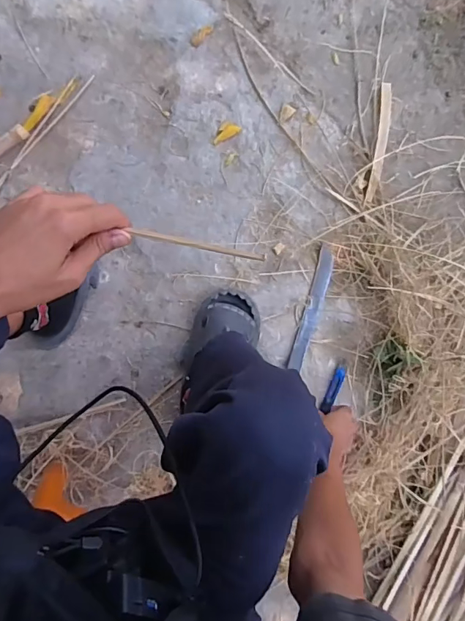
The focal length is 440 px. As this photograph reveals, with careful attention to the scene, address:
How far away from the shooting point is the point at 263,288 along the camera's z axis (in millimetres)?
942

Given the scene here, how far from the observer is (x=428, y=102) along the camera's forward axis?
1.012 m

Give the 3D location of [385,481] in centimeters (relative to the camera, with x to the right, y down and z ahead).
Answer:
(32.1, 35.8, 92.5)

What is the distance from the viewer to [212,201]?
37.13 inches

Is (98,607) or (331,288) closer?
(98,607)

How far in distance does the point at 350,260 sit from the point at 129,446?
0.610m

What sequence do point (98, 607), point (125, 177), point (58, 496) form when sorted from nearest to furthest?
point (98, 607)
point (58, 496)
point (125, 177)

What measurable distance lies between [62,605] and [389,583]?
79.7 centimetres

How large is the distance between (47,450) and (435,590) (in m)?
0.850

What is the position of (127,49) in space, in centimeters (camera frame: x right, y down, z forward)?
(-22.4, -55.9, 95.1)

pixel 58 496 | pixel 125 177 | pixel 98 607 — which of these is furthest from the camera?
pixel 125 177

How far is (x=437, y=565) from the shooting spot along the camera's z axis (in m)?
0.932

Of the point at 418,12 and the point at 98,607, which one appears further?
the point at 418,12

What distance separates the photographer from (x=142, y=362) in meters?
0.908

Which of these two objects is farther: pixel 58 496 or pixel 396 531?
pixel 396 531

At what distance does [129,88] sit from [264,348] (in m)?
0.624

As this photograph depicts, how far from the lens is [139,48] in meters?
0.952

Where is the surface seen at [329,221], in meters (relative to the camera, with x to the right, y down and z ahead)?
(0.213, -0.194, 0.969)

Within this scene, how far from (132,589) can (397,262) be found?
80.3 cm

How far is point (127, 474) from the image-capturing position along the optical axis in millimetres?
879

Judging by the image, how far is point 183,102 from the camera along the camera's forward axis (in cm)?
94.8

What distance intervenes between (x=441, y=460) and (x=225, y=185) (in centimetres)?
74.9

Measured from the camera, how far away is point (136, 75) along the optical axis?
0.948 metres
